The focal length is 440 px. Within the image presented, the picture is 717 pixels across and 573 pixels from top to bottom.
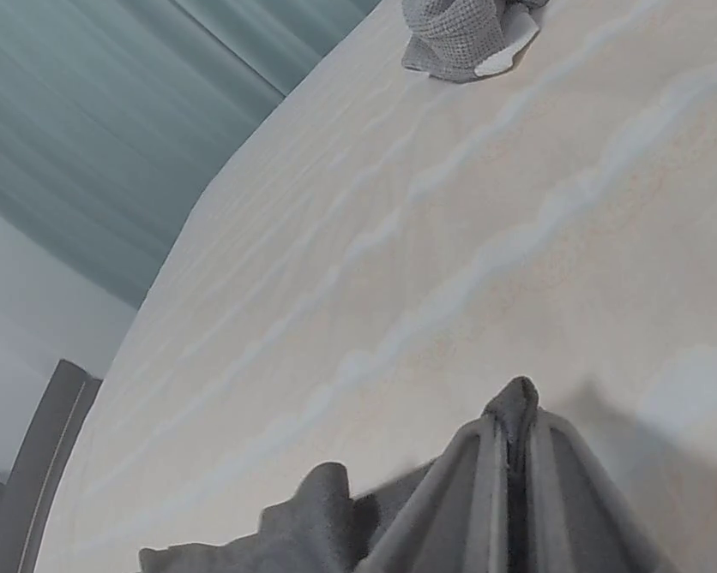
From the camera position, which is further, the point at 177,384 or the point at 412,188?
the point at 177,384

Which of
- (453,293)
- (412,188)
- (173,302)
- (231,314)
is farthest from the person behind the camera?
(173,302)

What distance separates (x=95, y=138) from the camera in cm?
176.6

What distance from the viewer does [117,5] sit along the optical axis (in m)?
1.354

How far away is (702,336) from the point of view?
0.077 m

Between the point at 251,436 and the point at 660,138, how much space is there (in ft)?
0.751

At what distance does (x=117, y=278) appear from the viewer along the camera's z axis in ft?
7.770

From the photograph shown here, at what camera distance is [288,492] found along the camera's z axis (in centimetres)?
18.8

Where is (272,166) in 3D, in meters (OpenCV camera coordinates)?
(-0.125, -0.162, 0.627)

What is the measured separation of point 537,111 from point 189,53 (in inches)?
64.29

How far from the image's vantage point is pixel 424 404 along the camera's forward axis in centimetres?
14.3

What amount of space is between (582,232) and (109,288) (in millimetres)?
2731

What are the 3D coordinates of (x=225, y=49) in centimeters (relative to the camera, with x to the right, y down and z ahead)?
(-50.0, -78.1, 143.6)

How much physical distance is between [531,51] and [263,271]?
0.855 feet

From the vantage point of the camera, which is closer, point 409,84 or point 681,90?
point 681,90

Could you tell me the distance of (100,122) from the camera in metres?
1.707

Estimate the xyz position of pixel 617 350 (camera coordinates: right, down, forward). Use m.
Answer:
(0.060, 0.018, 0.094)

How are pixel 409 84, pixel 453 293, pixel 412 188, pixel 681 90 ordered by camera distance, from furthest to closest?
pixel 409 84 → pixel 412 188 → pixel 453 293 → pixel 681 90

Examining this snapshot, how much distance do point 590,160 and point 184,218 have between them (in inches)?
82.02

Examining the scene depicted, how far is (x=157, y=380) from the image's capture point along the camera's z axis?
1.647 ft

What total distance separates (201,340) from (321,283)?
0.668ft

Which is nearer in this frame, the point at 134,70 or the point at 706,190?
the point at 706,190

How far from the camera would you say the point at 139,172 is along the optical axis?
1.861m
